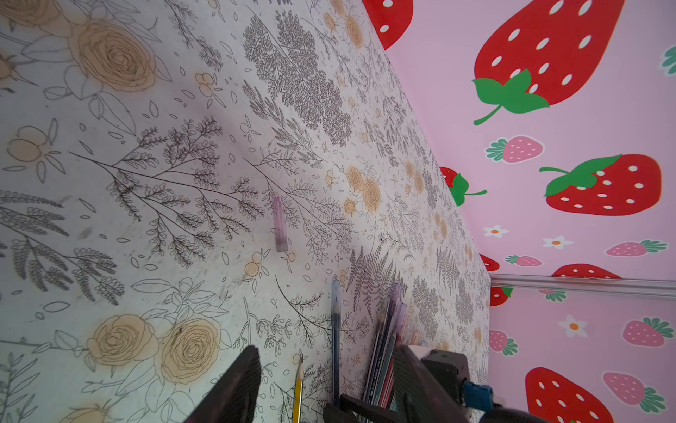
> What's the horizontal offset of the yellow pencil seen at 301,369 from the tool tip in this view? No need to be exact. Spell it out.
left: three centimetres
> Ignoring left-right and up-down, how far ahead of the fingers along the gripper's pointing direction is the yellow pencil seen at 301,369? No need to be exact. Spell it out.
eight centimetres
